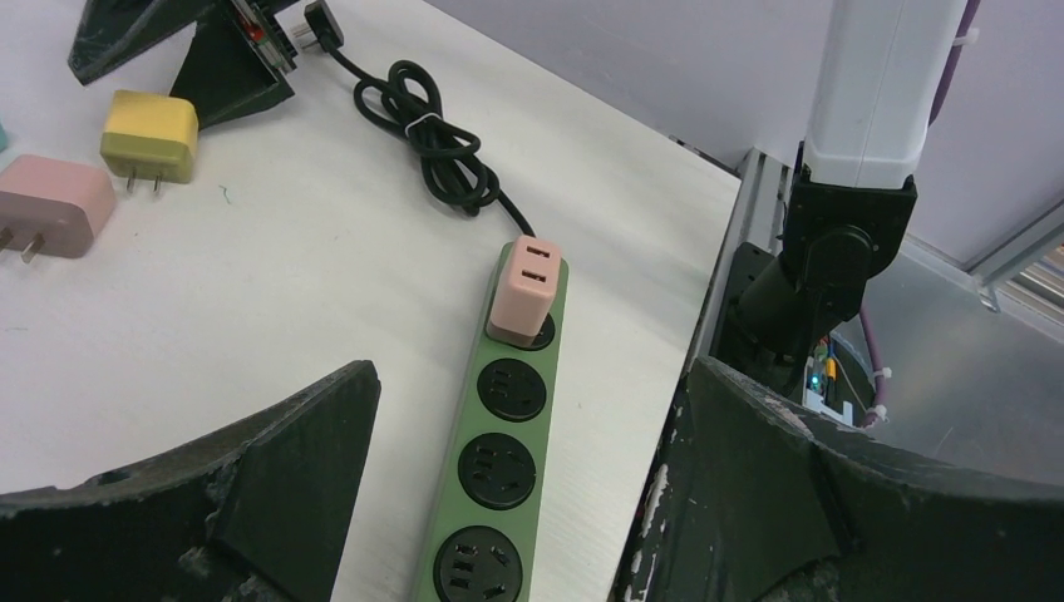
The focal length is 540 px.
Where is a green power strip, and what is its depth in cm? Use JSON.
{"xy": [478, 552], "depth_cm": 22.3}
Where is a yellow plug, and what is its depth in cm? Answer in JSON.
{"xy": [149, 138], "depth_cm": 30.8}
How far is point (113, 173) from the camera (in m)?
0.315
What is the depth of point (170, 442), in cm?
23.8
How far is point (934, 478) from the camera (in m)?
0.070
